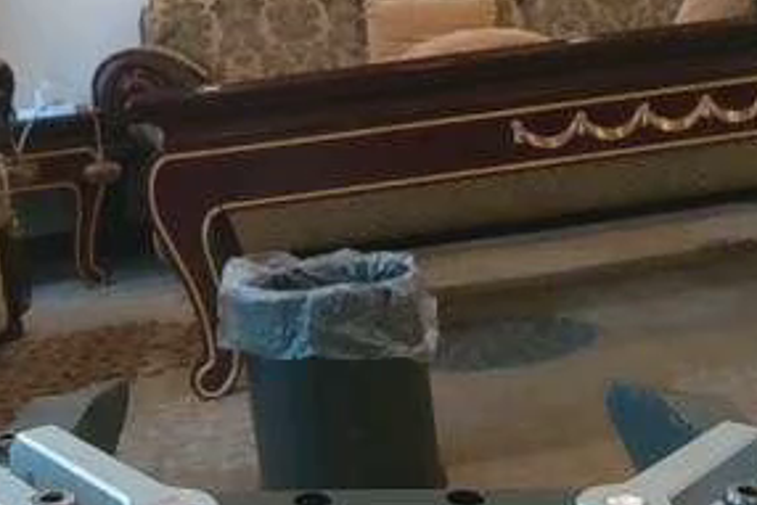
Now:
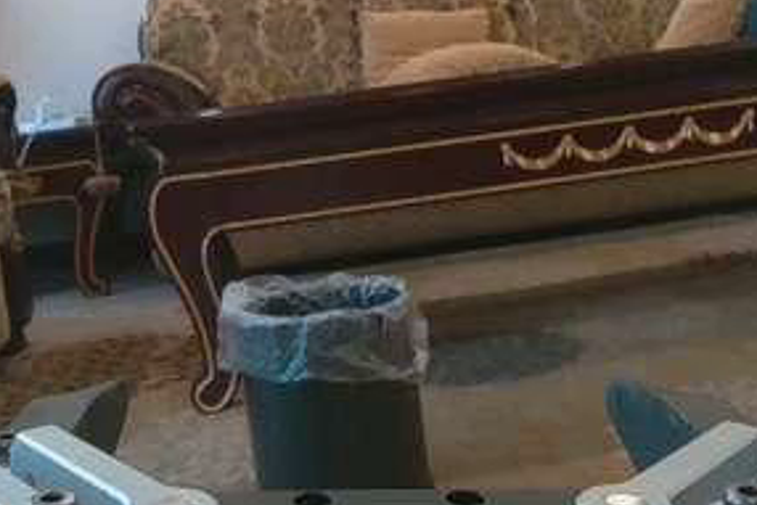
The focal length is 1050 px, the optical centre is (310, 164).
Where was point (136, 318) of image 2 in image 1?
[136, 307]
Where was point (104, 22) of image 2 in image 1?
[105, 10]
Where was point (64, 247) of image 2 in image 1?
[64, 236]
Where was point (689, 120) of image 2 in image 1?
[706, 97]
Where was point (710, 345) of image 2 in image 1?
[728, 329]
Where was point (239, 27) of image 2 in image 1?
[242, 14]
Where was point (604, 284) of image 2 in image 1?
[616, 270]
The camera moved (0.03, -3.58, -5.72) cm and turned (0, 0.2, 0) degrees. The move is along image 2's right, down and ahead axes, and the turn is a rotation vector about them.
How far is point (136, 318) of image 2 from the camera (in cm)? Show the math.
Match in image 1: (136, 307)
Lens distortion: small
Corrected for the turn = (136, 307) rotated by (0, -0.2, 0) degrees = (132, 307)
Parallax in y = 307 − 318 = -11 px
Pixels from centre = 307 − 164 = 143 px
Depth = (focal length × move down − pixels from centre × move ahead) ÷ parallax = (1050 × (-3.58) − 143 × (-5.72)) ÷ (-11) = (-3759 − (-817.96)) ÷ (-11) = -2941.04 ÷ (-11) = 267.4 cm
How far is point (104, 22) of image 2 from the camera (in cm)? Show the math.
Match in image 1: (105, 10)
Lens distortion: small
Corrected for the turn = (105, 10) rotated by (0, -0.2, 0) degrees = (101, 10)
Parallax in y = 10 − 22 = -12 px
Pixels from centre = 10 − 164 = -154 px
Depth = (focal length × move down − pixels from centre × move ahead) ÷ parallax = (1050 × (-3.58) − (-154) × (-5.72)) ÷ (-12) = (-3759 − 880.88) ÷ (-12) = -4639.88 ÷ (-12) = 386.7 cm
